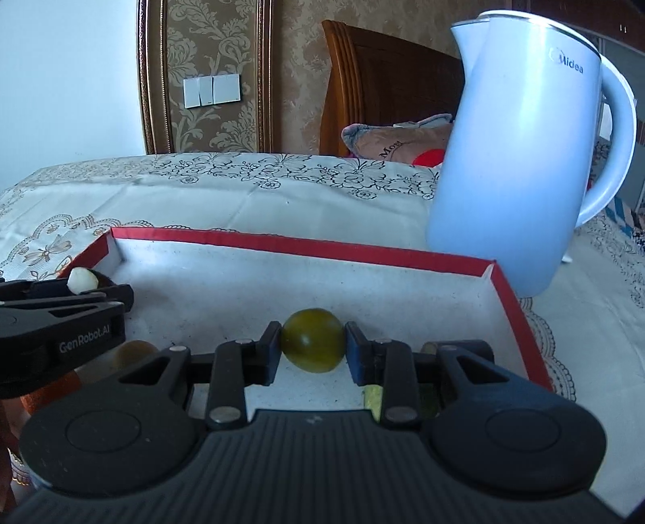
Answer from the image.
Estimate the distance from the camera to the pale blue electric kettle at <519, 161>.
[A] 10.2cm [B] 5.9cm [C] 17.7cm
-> C
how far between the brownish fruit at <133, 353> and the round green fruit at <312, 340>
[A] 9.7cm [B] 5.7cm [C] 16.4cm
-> A
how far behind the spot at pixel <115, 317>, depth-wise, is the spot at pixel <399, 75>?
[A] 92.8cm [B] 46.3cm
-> A
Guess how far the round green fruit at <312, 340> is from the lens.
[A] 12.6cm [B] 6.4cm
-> A
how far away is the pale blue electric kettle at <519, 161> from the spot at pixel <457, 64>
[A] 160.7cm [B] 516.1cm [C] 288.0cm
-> A
